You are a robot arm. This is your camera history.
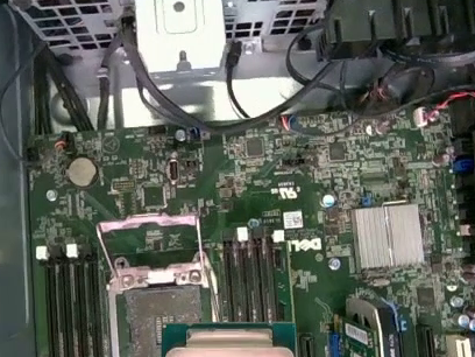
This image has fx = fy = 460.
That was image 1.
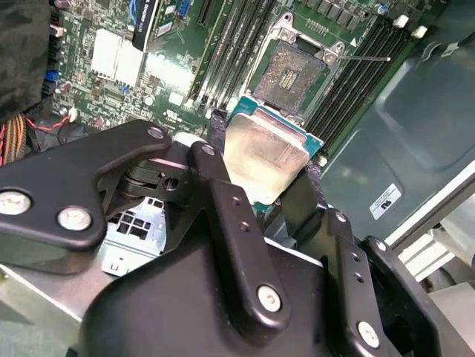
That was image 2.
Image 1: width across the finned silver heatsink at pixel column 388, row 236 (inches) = 1.8
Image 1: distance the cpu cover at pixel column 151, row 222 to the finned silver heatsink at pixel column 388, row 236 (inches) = 6.4
